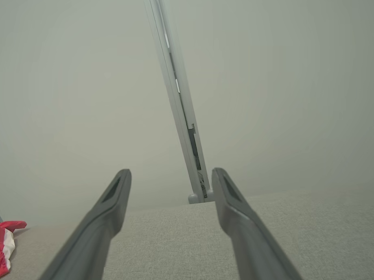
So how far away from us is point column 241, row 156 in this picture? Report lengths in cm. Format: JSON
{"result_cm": 71.6}
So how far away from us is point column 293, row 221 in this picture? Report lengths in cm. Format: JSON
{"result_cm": 33.6}
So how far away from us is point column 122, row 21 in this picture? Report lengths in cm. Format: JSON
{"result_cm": 63.6}
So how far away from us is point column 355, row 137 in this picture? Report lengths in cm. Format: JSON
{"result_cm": 66.4}
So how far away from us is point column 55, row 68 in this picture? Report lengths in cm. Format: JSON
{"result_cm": 67.9}
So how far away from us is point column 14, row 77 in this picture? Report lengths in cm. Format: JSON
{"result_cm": 69.4}
